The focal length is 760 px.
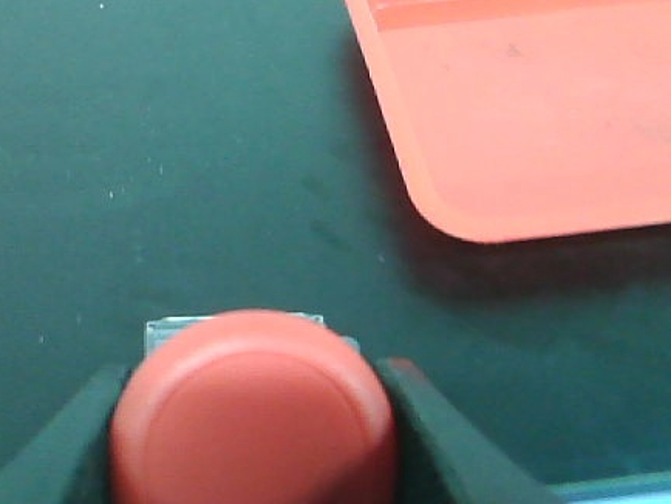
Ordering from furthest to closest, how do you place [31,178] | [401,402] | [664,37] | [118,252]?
[664,37] → [31,178] → [118,252] → [401,402]

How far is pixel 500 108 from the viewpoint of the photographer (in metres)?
0.493

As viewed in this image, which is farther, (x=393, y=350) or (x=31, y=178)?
(x=31, y=178)

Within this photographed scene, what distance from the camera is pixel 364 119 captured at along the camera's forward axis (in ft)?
1.598

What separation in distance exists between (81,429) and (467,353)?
314 mm

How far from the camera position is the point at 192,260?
0.415 meters

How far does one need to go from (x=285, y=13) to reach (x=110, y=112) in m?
0.155

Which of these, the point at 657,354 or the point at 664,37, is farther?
the point at 664,37

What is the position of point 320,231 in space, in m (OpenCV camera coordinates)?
(-0.008, -0.012, 0.431)

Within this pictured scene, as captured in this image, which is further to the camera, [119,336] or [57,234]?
[57,234]

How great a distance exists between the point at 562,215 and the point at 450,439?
32.9 cm

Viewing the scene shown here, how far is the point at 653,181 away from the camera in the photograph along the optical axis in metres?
0.460

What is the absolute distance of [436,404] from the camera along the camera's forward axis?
0.336 ft

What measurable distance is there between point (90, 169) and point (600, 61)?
341mm

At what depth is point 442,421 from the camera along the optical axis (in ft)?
0.328

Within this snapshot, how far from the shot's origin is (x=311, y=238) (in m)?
0.428

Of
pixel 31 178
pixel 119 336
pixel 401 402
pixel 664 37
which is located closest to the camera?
pixel 401 402

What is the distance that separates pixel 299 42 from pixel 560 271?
0.787 feet

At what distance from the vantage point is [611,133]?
0.484 m

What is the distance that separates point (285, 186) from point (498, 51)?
188mm

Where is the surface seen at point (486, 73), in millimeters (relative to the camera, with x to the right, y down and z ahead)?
(99, -119, 515)

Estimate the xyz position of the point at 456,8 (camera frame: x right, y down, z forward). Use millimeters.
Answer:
(87, -176, 558)

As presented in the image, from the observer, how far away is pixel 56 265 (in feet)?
1.339
